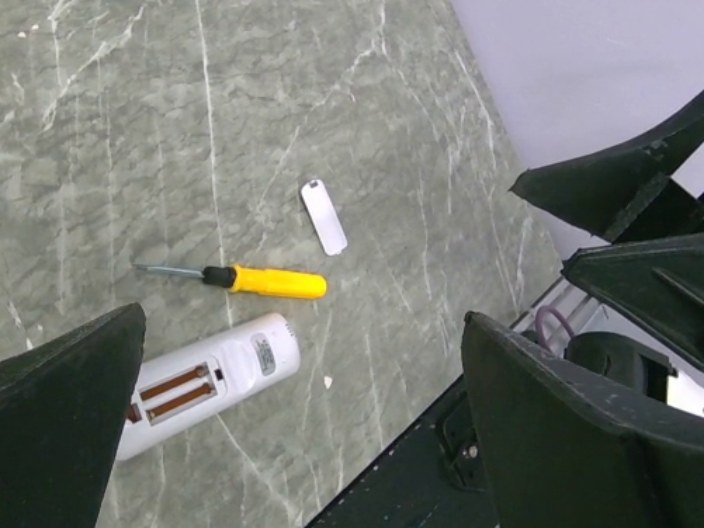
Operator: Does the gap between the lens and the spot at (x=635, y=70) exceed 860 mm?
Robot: no
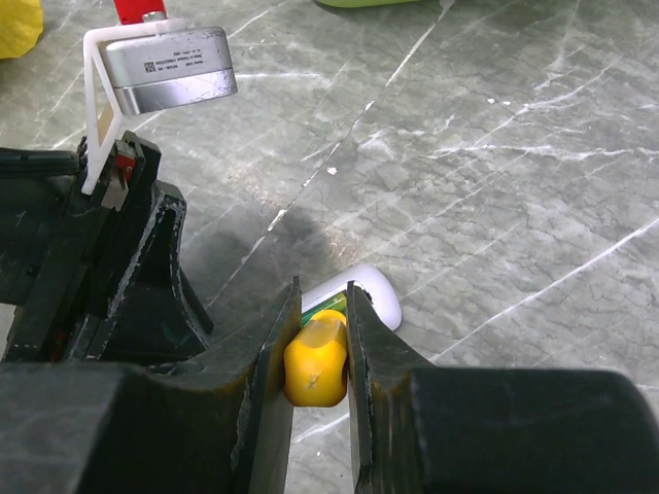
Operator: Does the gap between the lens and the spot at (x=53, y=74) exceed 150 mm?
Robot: yes
